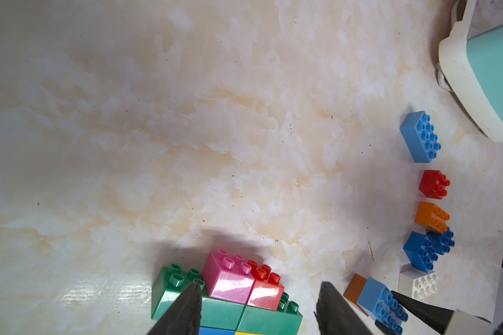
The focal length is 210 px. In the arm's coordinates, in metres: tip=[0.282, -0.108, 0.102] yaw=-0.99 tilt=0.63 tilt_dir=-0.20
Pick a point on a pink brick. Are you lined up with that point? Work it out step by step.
Pink brick: pixel (231, 279)
Going straight down, the gripper lands at: (208, 238)
Gap right in the picture ≈ 0.009 m
Gap up in the picture ≈ -0.021 m
Picture right, in the arm's axes = (cos(yaw), sin(yaw)) = (cos(-0.99), sin(-0.99)) = (0.549, -0.836)
Picture up, in the arm's axes = (-sin(yaw), cos(yaw)) = (0.836, 0.549)
Move = gap right × picture right + gap up × picture up = 0.009 × (0.549, -0.836) + (-0.021) × (0.836, 0.549) = (-0.013, -0.019) m
Target = tip + move = (0.282, -0.108) + (-0.013, -0.019) = (0.269, -0.127) m
Length of the move = √((-0.013)² + (-0.019)²) = 0.023 m
Lined up (within 0.02 m)? 0.023 ≥ 0.02, so no
